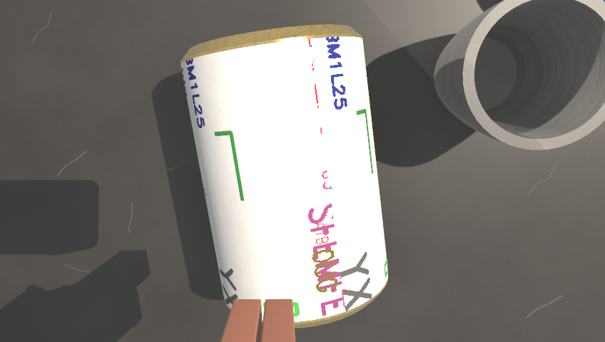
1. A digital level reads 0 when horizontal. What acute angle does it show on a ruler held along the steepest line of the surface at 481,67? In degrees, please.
0
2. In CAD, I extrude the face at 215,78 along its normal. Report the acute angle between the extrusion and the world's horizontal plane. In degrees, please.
62
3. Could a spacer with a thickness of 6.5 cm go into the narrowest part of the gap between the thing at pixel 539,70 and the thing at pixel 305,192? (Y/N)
N
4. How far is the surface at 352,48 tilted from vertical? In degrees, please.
31
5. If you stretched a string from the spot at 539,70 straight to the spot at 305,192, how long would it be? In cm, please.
12.1
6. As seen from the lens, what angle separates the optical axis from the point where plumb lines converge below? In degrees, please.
11
